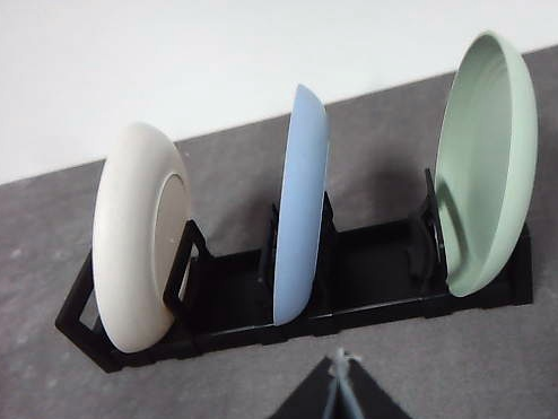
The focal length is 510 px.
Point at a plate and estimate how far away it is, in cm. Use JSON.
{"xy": [487, 146], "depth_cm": 41.4}
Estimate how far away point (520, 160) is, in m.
0.309
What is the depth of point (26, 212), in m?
0.754
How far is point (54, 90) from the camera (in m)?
0.734
